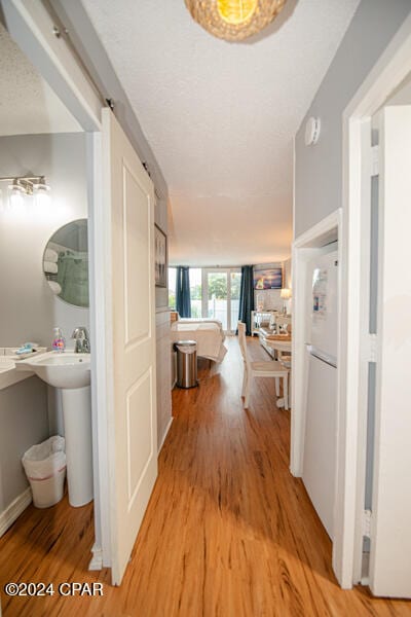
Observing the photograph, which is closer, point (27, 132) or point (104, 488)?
point (104, 488)

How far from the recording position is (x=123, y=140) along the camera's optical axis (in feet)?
3.98

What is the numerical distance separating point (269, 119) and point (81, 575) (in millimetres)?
2735

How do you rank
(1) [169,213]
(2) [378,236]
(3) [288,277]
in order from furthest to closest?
1. (3) [288,277]
2. (1) [169,213]
3. (2) [378,236]

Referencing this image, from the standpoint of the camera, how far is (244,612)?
1.04m

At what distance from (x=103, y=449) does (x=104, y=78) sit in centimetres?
172

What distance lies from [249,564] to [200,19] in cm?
219

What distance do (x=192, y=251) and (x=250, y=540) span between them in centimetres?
583

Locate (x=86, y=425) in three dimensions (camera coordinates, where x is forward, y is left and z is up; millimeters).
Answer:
(1548, 721, -708)

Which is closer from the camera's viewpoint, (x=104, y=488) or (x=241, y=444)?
(x=104, y=488)

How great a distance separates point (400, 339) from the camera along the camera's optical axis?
1034mm

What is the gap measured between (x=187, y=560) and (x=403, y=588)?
94 cm

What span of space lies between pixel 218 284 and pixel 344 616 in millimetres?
8528

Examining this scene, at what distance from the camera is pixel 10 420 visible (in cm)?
153

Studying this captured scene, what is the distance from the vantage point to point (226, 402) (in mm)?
3229

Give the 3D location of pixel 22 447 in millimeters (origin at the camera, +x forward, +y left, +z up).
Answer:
(1598, 1149, -872)

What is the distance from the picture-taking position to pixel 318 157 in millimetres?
1458

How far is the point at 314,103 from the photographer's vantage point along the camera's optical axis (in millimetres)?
1495

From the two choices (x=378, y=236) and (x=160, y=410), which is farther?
(x=160, y=410)

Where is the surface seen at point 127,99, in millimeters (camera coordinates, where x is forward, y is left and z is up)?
(1526, 464, 1252)

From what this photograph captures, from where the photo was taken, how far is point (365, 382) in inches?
42.8

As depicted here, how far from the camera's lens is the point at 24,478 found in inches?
62.8

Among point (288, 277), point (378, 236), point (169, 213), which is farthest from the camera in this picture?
point (288, 277)
